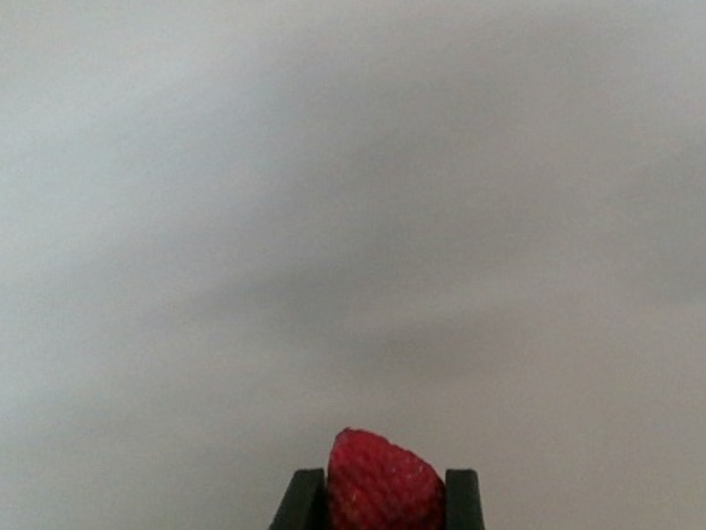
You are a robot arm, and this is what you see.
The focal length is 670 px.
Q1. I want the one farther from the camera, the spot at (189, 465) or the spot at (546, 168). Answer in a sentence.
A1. I'd go with the spot at (189, 465).

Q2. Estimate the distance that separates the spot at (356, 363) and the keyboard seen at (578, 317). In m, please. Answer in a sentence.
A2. I can't answer that: there isn't a keyboard in the photo.

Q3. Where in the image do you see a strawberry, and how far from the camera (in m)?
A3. (384, 515), 0.143 m

